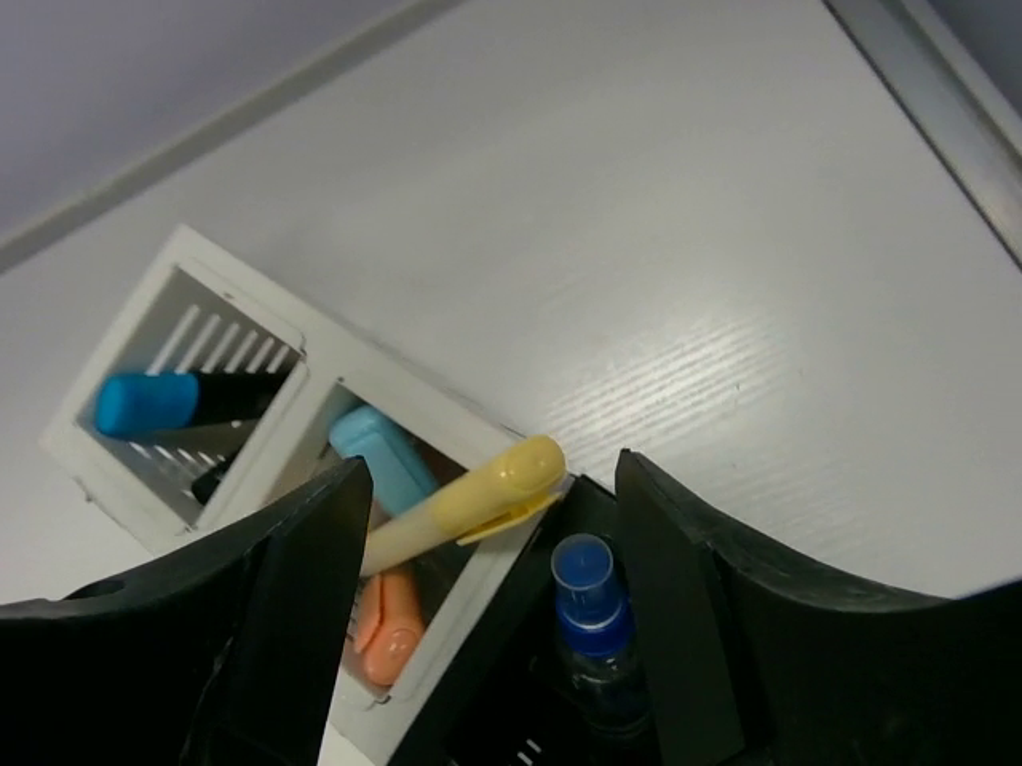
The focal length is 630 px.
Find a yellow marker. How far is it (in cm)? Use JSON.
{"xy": [516, 485], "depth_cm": 17.1}
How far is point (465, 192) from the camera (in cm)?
37.1
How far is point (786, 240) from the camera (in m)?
0.320
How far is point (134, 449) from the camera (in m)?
0.252
